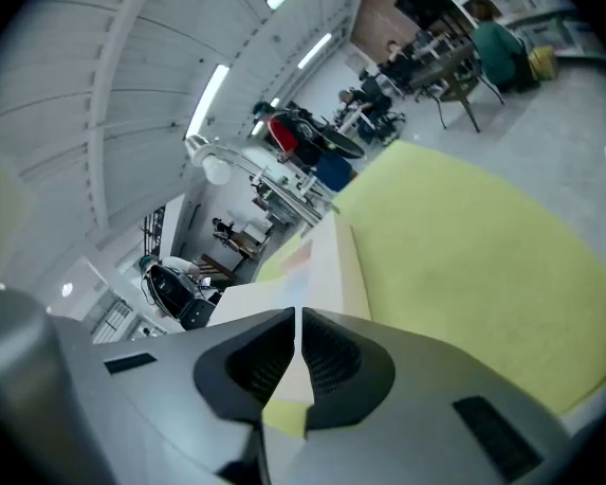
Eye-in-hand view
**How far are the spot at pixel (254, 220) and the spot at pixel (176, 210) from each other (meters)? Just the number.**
2.34

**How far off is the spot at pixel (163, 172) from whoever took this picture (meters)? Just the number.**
2.27

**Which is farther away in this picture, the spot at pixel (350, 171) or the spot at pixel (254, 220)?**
spot at pixel (254, 220)

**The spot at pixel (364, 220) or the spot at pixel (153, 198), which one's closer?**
spot at pixel (364, 220)

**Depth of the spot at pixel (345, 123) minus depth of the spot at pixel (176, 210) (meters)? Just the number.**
-1.12

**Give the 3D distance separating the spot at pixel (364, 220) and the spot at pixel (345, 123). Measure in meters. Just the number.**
3.08

